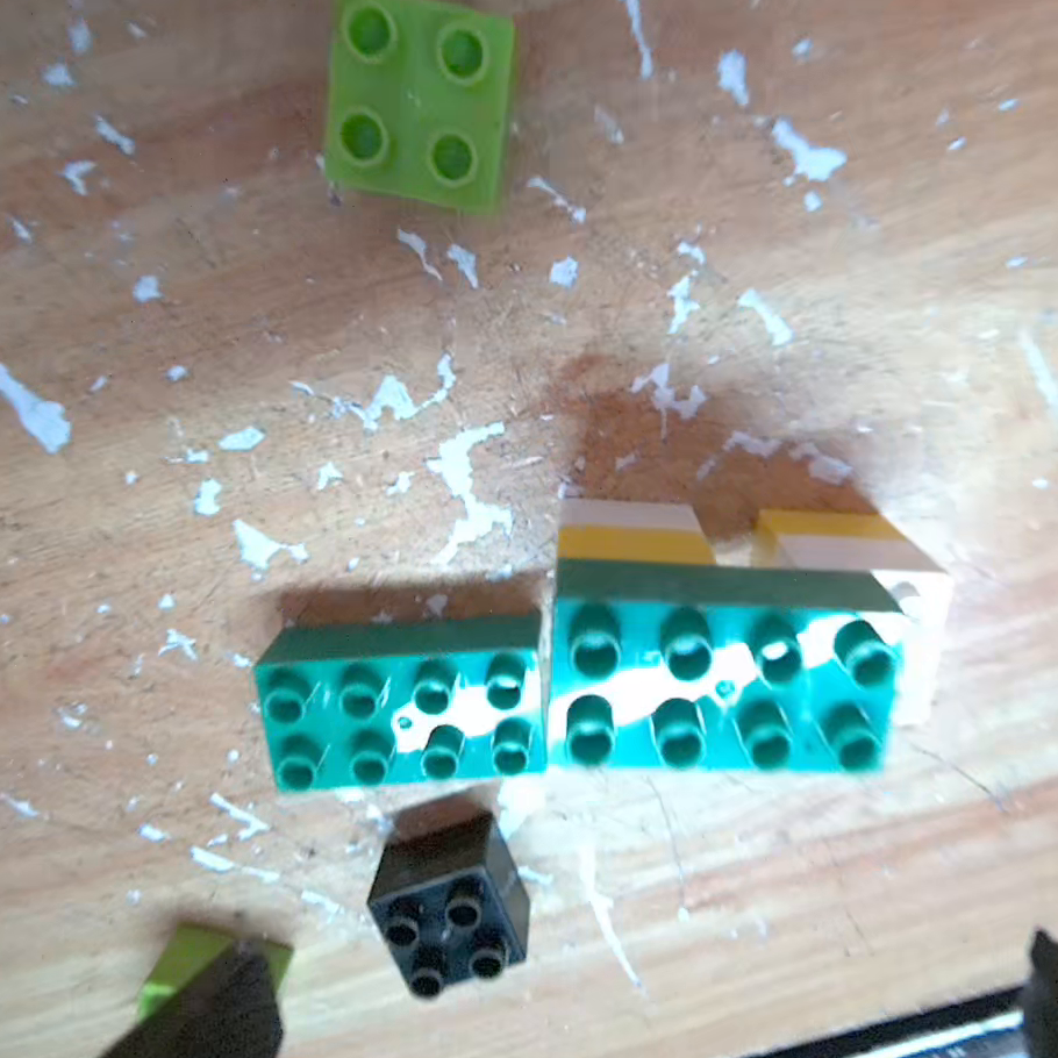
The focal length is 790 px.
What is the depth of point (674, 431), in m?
0.184
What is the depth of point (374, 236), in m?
0.167
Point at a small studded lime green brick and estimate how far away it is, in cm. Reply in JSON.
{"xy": [417, 52], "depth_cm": 14.2}
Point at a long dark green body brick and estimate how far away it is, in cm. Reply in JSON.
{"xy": [386, 707], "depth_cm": 18.1}
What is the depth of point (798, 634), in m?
0.137
